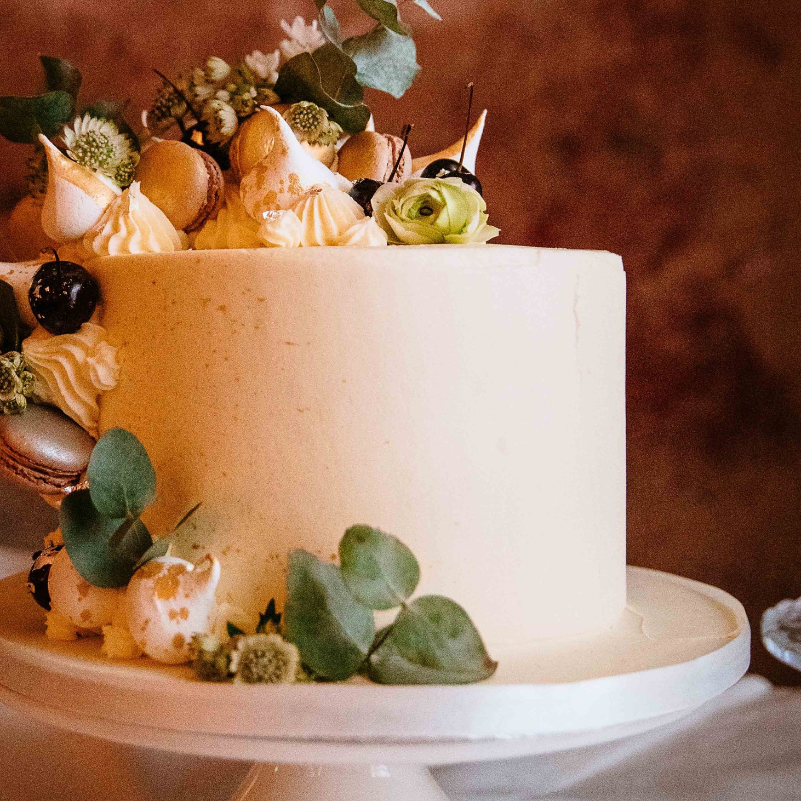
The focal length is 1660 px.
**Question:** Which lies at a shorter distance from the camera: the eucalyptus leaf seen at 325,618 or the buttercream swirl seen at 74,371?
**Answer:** That's the eucalyptus leaf.

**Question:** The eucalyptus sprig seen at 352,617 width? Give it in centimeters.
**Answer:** Looks like 5.4 centimeters.

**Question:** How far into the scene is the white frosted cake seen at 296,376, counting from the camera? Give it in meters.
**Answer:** Roughly 0.645 meters from the viewpoint.

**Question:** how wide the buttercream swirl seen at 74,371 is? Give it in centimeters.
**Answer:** I'd put it at 3.8 centimeters.

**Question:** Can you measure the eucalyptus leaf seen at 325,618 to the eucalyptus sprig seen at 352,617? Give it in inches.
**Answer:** roughly 0.4 inches

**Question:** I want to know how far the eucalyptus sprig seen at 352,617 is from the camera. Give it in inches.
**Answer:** The eucalyptus sprig seen at 352,617 sits about 23.7 inches away.

